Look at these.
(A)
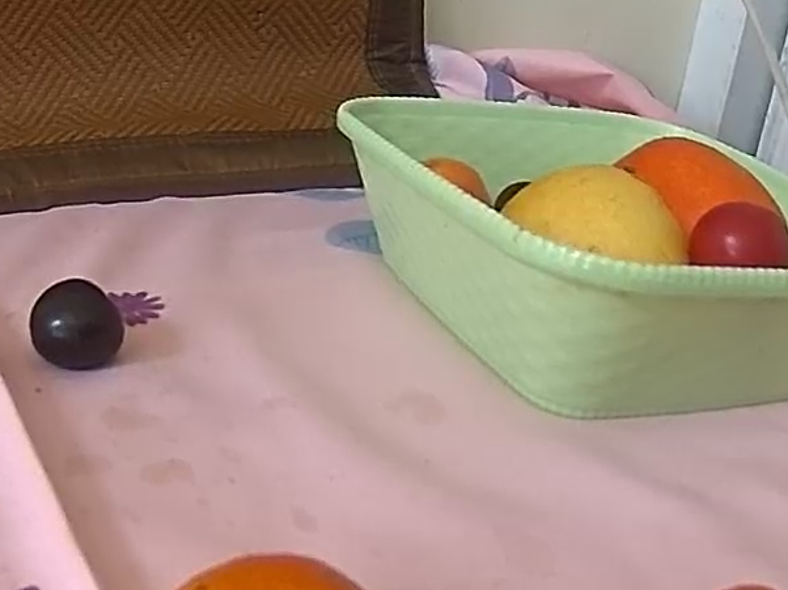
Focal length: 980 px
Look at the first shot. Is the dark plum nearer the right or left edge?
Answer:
Left.
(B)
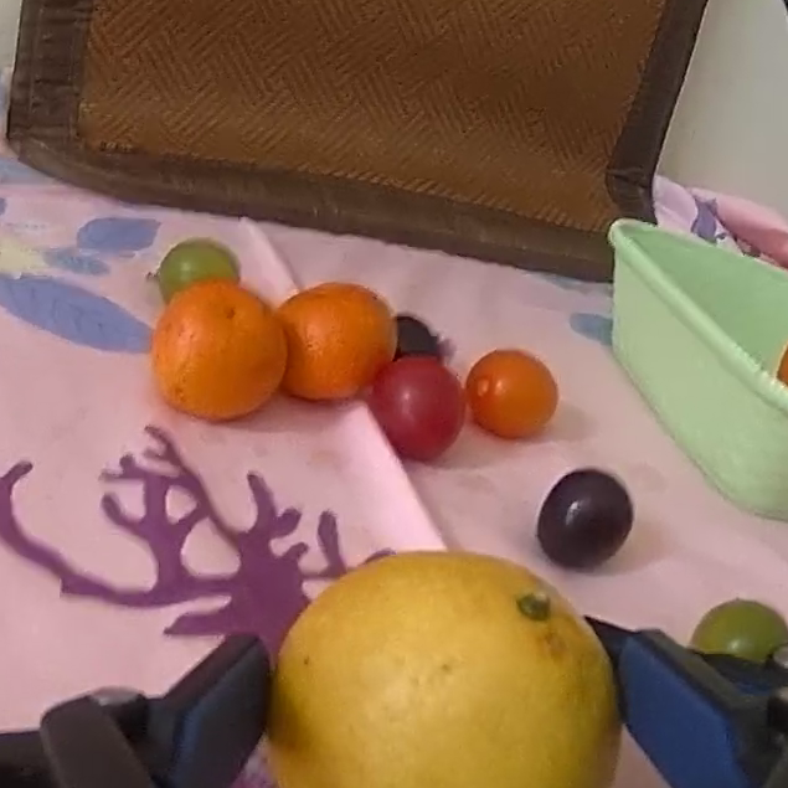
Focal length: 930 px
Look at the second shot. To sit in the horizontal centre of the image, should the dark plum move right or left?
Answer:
Left.
